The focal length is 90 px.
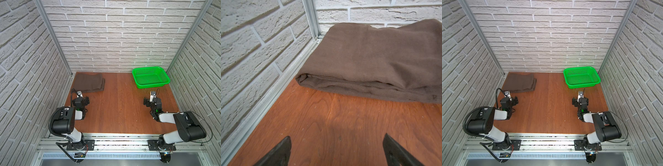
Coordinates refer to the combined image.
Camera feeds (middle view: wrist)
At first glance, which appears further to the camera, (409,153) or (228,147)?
(228,147)

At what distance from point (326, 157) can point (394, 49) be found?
252mm

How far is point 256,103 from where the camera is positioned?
0.851 ft

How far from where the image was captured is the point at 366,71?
0.191m

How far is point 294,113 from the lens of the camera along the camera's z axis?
18.9 centimetres

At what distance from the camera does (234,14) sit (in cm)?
19.9

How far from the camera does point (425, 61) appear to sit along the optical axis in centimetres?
16.7

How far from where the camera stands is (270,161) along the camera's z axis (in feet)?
0.218

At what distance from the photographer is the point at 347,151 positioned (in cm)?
13.2

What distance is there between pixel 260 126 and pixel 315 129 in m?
0.108

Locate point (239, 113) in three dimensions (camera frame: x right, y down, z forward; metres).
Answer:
(-0.212, 0.065, 0.228)

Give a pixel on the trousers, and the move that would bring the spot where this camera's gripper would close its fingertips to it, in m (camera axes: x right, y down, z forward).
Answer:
(379, 57), offset (0.110, -0.110, 0.125)

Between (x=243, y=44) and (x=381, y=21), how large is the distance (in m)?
0.427

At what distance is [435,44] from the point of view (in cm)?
18.7

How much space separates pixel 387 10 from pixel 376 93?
32.2 cm

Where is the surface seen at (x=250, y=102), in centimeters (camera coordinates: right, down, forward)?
(-20.1, 4.6, 24.7)

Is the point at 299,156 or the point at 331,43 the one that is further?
the point at 331,43
